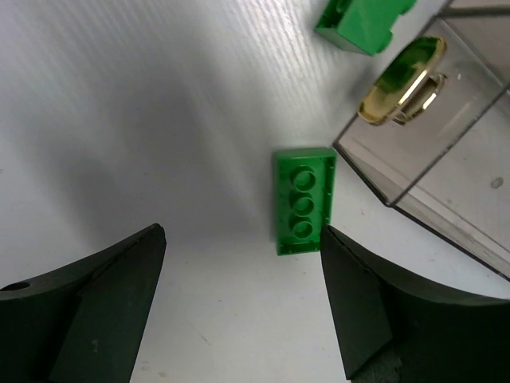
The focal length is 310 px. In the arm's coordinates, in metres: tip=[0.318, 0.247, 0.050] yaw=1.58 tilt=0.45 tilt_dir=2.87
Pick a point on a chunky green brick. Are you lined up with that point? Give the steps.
Chunky green brick: at (362, 20)
Where the gripper would land: (236, 197)
Gap right in the picture ≈ 0.047 m
Gap up in the picture ≈ 0.090 m
Picture right, in the arm's axes = (cos(yaw), sin(yaw)) = (cos(1.58), sin(1.58)) = (-0.009, 1.000)
Picture up, in the arm's axes = (-sin(yaw), cos(yaw)) = (-1.000, -0.009)
Move = gap right × picture right + gap up × picture up = 0.047 × (-0.009, 1.000) + 0.090 × (-1.000, -0.009) = (-0.090, 0.046) m
Goal = tip + move = (0.318, 0.247) + (-0.090, 0.046) = (0.228, 0.293) m
Distance to move = √((-0.090)² + 0.046²) = 0.101 m
Lined up (within 0.02 m)? 0.101 ≥ 0.02, so no
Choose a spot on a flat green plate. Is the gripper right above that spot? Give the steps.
Flat green plate: at (304, 201)
Where the gripper would land: (236, 197)
Gap right in the picture ≈ 0.038 m
Gap up in the picture ≈ 0.001 m
Picture right, in the arm's axes = (cos(yaw), sin(yaw)) = (cos(1.58), sin(1.58)) = (-0.009, 1.000)
Picture up, in the arm's axes = (-sin(yaw), cos(yaw)) = (-1.000, -0.009)
Move = gap right × picture right + gap up × picture up = 0.038 × (-0.009, 1.000) + 0.001 × (-1.000, -0.009) = (-0.001, 0.038) m
Goal = tip + move = (0.318, 0.247) + (-0.001, 0.038) = (0.317, 0.285) m
Distance to move = √((-0.001)² + 0.038²) = 0.038 m
Lined up (within 0.02 m)? 0.038 ≥ 0.02, so no
